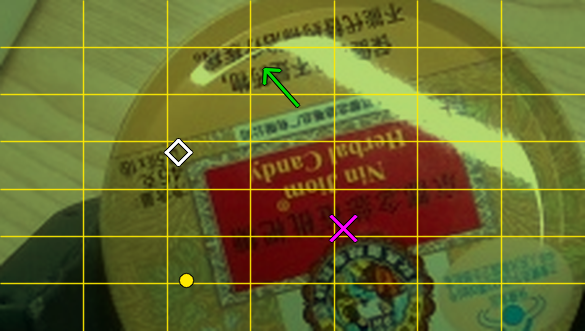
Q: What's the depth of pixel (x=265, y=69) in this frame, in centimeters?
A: About 7.5 centimeters.
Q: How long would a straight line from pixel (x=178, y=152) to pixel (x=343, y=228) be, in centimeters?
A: About 2.3 centimeters.
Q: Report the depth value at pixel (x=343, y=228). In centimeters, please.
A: About 7.3 centimeters.
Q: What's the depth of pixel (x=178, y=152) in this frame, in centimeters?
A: About 7.3 centimeters.
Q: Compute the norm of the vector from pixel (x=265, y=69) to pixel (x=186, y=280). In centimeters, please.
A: About 2.9 centimeters.
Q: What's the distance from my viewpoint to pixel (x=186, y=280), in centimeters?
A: About 7.3 centimeters.
